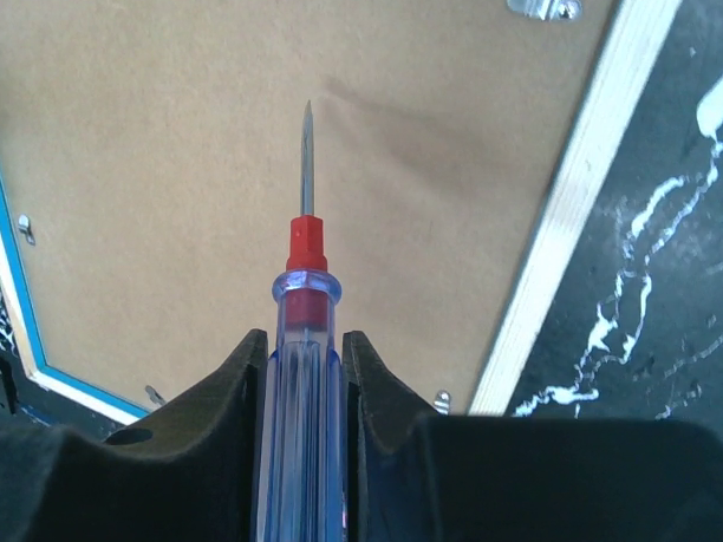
quick q: the surface at (124, 298) under 20 centimetres from the cam? Nope.
Distance, the surface at (34, 369) to the surface at (243, 351)? 35.5 centimetres.
What is the Euclidean distance between the surface at (135, 430) and the surface at (422, 280)? 17.5 centimetres.
Quick one: depth of the surface at (513, 390)? 24.6 centimetres.
